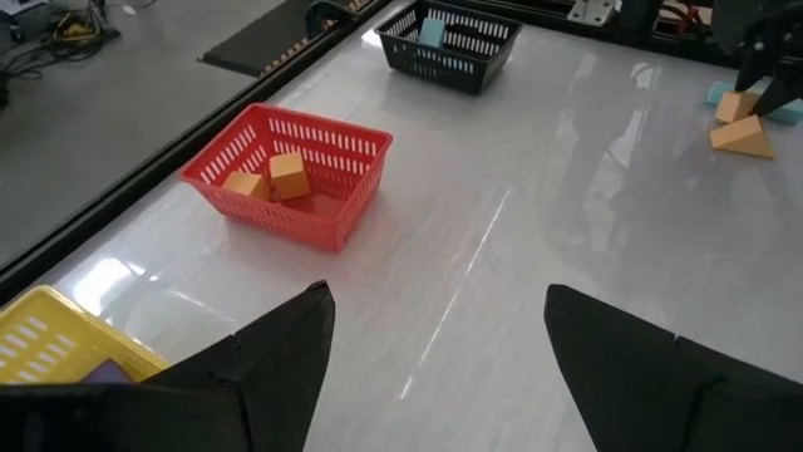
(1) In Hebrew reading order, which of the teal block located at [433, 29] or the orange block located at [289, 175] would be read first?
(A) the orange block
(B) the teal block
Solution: B
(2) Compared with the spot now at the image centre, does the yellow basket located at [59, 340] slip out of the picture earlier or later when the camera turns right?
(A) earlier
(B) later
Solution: A
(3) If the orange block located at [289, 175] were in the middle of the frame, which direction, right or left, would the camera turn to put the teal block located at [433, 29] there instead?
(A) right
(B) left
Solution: A
